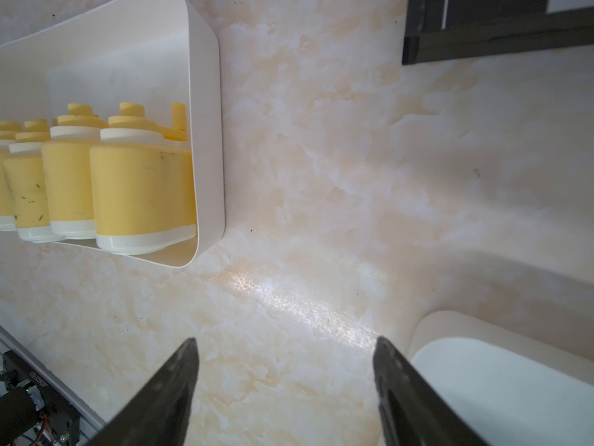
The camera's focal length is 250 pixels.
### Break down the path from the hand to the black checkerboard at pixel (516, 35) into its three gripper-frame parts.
107 millimeters right / 106 millimeters up / 78 millimeters forward

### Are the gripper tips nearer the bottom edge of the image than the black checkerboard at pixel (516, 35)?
yes

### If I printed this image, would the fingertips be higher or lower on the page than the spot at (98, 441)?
higher

